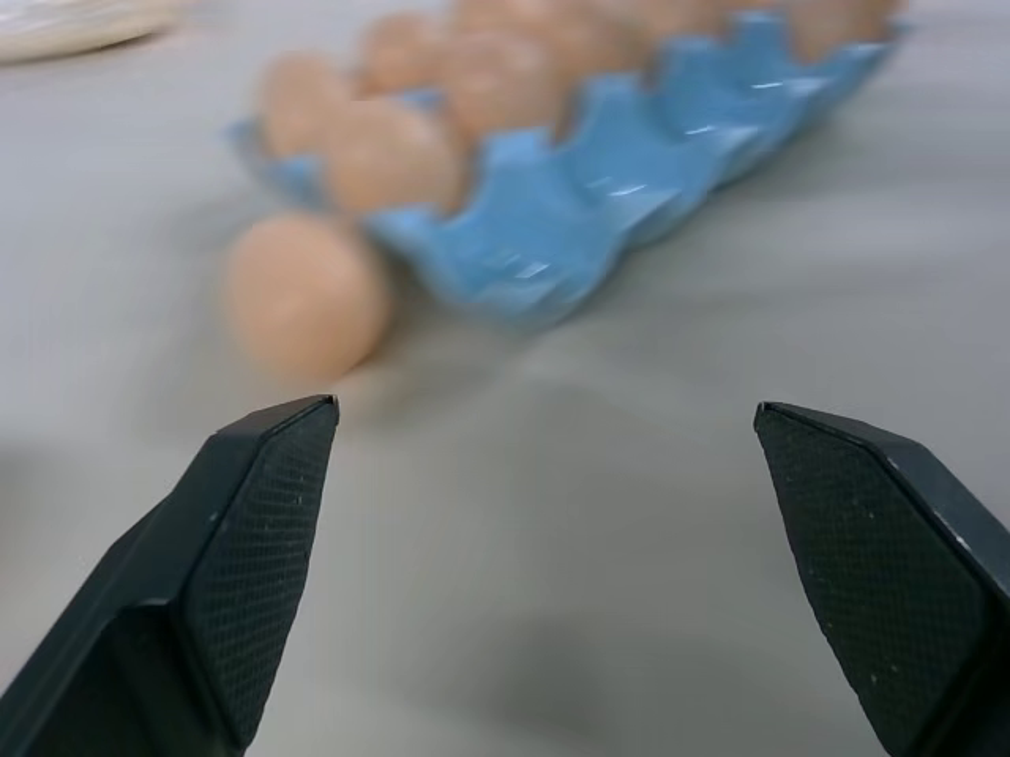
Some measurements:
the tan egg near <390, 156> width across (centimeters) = 3.9
